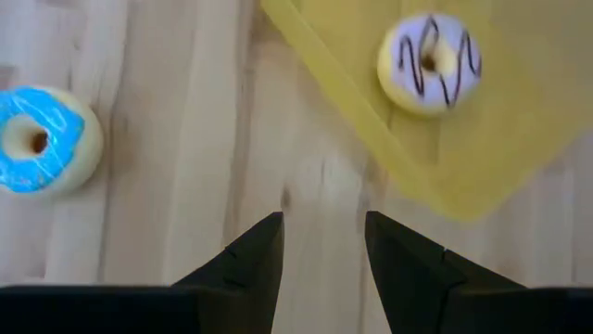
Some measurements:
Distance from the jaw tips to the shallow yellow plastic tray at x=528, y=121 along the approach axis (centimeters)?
17.1
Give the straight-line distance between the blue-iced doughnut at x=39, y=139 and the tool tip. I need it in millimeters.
235
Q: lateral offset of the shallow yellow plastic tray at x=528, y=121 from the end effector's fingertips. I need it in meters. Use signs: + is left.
-0.197
